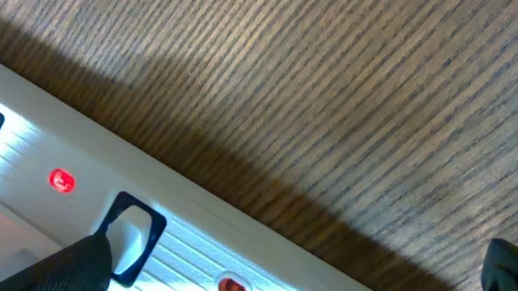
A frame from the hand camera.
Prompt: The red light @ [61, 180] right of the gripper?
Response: no

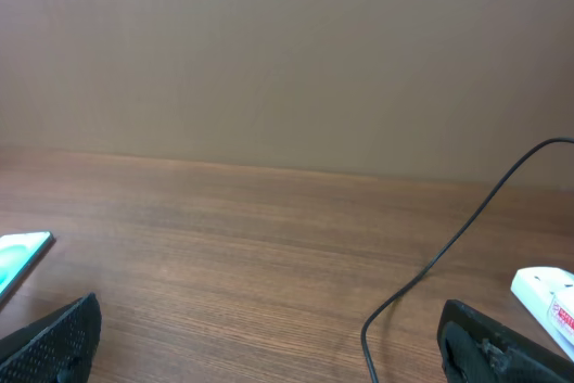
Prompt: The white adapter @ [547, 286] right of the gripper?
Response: yes

